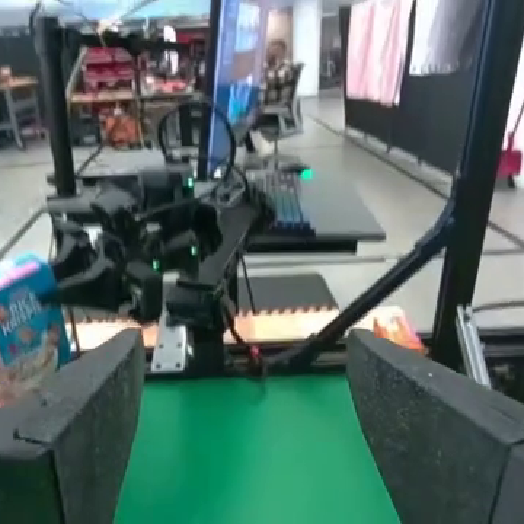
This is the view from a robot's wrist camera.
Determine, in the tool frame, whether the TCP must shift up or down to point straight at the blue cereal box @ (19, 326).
down

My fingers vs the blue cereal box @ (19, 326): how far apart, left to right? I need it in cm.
left by 18.7 cm

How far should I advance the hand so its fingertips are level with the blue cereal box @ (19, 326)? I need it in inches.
12.1 in

